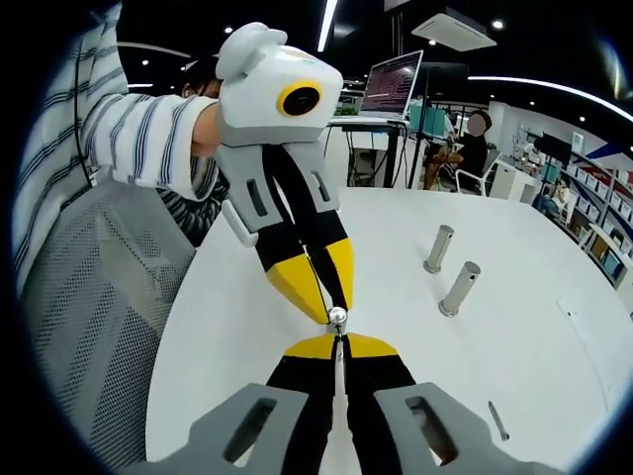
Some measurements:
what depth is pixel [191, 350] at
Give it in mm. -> 146 mm
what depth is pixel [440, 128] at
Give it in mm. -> 1342 mm
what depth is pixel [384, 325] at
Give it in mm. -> 192 mm
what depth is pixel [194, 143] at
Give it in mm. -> 138 mm
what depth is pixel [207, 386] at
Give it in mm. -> 122 mm
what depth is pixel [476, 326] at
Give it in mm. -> 182 mm
